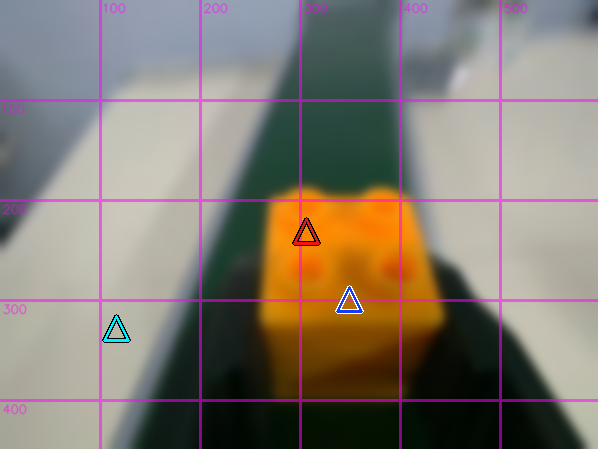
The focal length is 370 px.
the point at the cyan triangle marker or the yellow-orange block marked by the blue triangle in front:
The yellow-orange block marked by the blue triangle.
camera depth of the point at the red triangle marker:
7 centimetres.
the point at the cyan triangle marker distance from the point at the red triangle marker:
20 centimetres.
